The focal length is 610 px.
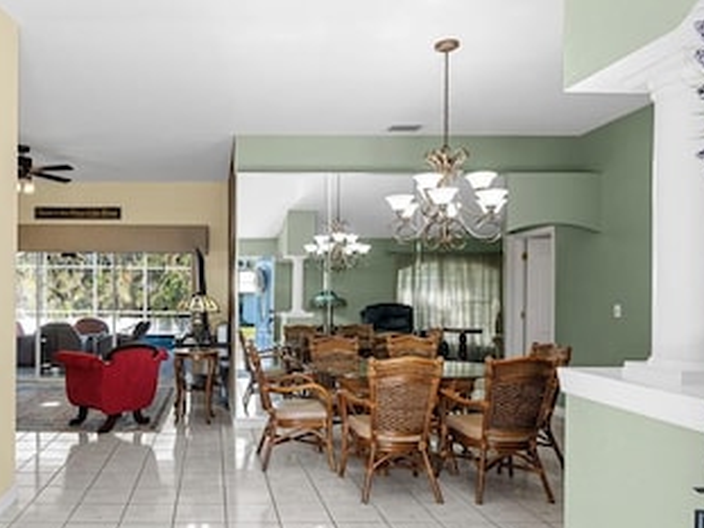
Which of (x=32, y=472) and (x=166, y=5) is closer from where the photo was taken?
(x=166, y=5)

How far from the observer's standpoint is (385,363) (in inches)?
154

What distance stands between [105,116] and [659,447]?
16.8 ft

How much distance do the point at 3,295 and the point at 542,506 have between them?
12.1 ft

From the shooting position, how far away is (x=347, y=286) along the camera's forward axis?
692 centimetres

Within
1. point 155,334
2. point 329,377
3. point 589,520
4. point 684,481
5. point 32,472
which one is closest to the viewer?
point 684,481

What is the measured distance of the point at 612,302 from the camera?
258 inches

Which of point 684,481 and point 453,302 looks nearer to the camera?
point 684,481

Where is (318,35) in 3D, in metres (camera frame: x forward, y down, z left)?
(4.04, -1.45, 0.26)

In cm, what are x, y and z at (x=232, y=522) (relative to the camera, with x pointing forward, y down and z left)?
(348, 153, 72)

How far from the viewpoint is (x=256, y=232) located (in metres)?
6.56

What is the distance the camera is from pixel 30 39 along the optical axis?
3733mm

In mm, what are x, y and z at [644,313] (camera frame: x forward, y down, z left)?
(6168, 471, -2465)

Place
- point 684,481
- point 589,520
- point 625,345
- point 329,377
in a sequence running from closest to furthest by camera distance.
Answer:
1. point 684,481
2. point 589,520
3. point 329,377
4. point 625,345

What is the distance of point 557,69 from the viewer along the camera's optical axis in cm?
504

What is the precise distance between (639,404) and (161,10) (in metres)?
3.07

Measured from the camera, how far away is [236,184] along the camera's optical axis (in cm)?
657

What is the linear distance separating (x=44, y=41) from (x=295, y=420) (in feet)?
10.4

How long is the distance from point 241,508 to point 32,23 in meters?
3.29

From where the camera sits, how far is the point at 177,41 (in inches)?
156

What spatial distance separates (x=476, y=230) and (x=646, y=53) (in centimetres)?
505

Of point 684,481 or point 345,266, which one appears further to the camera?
point 345,266

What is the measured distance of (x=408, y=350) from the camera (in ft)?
16.4
